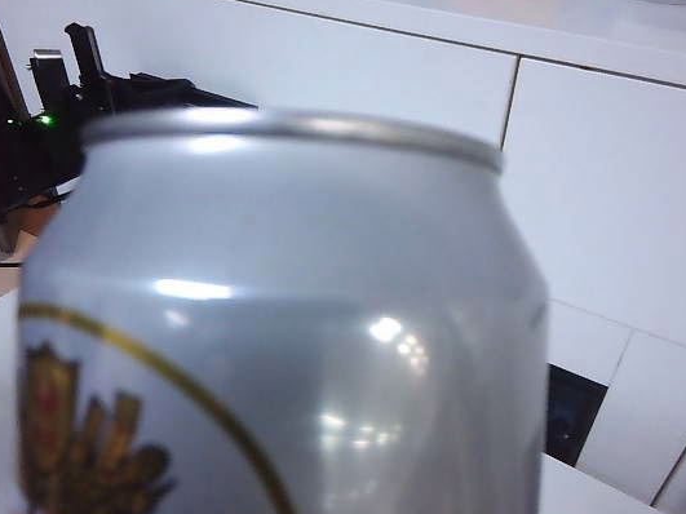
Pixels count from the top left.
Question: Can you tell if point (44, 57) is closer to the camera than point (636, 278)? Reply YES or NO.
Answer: NO

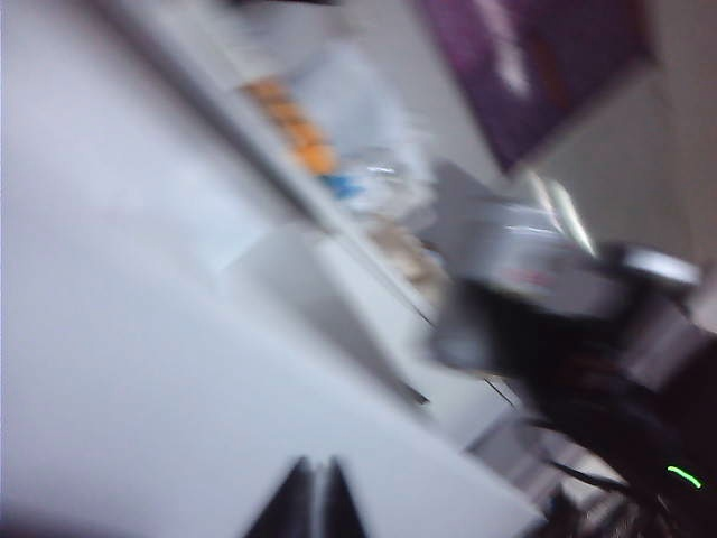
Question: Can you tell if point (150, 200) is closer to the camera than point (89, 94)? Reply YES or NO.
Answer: NO

